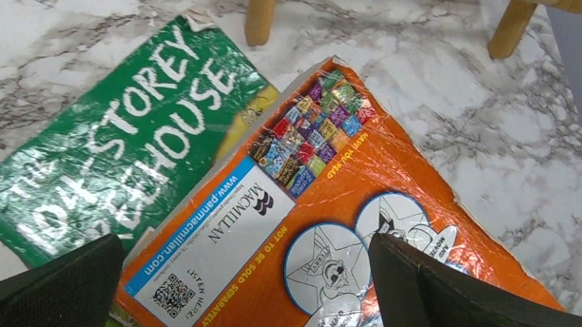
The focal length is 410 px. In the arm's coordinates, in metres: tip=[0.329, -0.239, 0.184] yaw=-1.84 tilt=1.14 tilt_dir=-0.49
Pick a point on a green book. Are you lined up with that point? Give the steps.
Green book: pixel (94, 181)
Where the gripper would land if it went straight down: (232, 245)
Offset right in the image ≈ -0.050 m
Offset up in the image ≈ 0.027 m
Image right, in the arm's axes = (cos(yaw), sin(yaw)) = (cos(-1.84), sin(-1.84)) = (-0.266, -0.964)
Image up, in the arm's axes = (-sin(yaw), cos(yaw)) = (0.964, -0.266)
Move = offset right · image right + offset up · image up = -0.050 · (-0.266, -0.964) + 0.027 · (0.964, -0.266) = (0.039, 0.041) m
New position = tip + move = (0.329, -0.239) + (0.039, 0.041) = (0.368, -0.198) m
Length of the move = √(0.039² + 0.041²) = 0.057 m
Lined up (within 0.02 m)? 0.057 ≥ 0.02, so no
